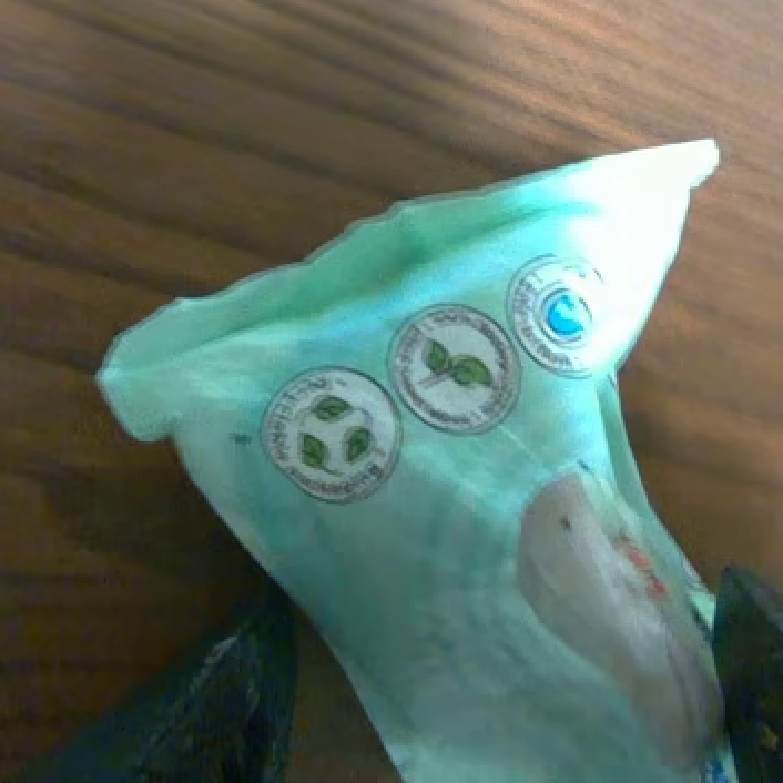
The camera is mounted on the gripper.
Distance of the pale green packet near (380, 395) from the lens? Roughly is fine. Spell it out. eight centimetres
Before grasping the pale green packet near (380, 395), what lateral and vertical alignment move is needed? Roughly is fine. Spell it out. left one centimetre and up four centimetres
